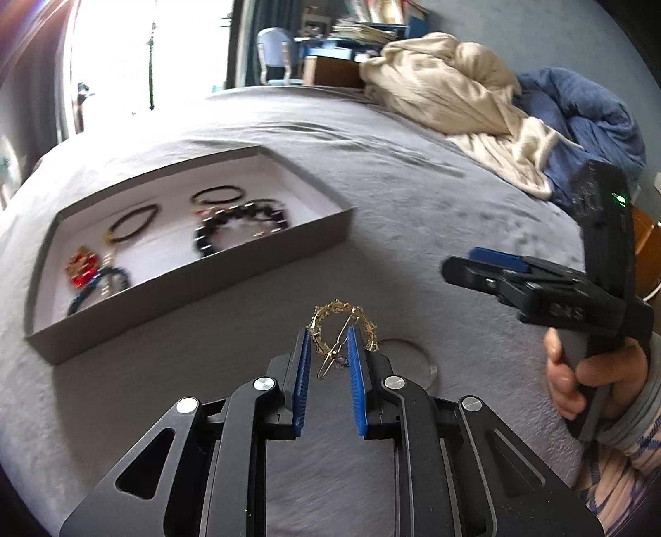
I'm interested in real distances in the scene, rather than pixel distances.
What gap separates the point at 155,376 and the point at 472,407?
0.527ft

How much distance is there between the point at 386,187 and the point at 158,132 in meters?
0.561

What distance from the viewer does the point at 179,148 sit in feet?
1.218

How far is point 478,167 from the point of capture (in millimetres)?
610

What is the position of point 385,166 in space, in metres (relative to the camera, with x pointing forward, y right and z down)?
(0.401, 0.093, -0.182)

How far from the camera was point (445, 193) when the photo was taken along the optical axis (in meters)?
0.378

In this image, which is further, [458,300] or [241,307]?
[458,300]

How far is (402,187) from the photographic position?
1.143ft

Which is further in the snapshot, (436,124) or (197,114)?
(436,124)

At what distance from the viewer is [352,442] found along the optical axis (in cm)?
11.3

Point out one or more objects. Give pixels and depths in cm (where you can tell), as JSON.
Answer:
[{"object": "crumpled cream blanket", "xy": [455, 91], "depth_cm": 66.1}, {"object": "blue duvet", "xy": [587, 112]}, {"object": "clear thin bangle", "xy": [413, 355]}, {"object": "grey jewelry box", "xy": [207, 281], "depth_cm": 15.8}, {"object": "gold chain bracelet", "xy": [326, 318]}, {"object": "beaded bracelet", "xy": [236, 227]}]

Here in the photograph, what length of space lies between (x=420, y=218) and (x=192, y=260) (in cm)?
25.4

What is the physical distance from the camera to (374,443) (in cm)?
11.3

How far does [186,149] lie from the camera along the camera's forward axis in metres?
0.373

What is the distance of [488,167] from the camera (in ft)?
2.068

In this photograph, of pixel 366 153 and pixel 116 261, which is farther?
pixel 366 153

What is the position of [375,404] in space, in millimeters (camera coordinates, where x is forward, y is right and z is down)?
(72, 14, 42)

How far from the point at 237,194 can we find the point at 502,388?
1.054ft
